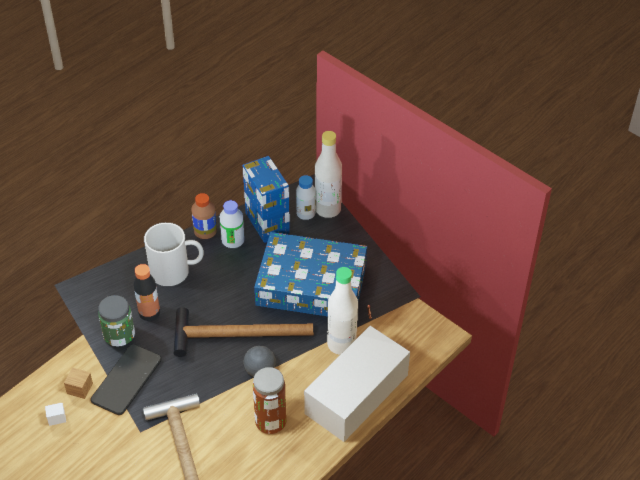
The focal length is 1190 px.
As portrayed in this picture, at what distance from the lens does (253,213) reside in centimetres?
267.6

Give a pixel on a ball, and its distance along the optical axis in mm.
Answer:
(258,359), 2393 mm

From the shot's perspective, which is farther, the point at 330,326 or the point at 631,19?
the point at 631,19

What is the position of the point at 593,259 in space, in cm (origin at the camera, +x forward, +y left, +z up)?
(343.9, -79.0, -5.6)

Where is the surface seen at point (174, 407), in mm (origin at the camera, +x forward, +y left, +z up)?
(2361, 289, -332)

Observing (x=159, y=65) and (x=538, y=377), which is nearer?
(x=538, y=377)

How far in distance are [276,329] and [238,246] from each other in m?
0.27

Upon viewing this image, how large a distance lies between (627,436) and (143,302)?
1.34m

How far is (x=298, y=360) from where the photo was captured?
8.096 feet

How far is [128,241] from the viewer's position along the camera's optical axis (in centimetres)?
347.7

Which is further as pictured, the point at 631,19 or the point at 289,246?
the point at 631,19

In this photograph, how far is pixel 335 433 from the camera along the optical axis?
7.678ft

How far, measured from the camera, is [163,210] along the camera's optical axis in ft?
11.67

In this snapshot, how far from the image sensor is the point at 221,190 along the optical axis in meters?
3.61

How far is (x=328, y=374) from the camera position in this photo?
234.4 centimetres

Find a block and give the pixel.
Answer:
(55, 414)

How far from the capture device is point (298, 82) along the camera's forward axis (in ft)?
12.92

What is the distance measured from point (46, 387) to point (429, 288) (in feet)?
3.11

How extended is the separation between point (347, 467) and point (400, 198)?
0.72 m
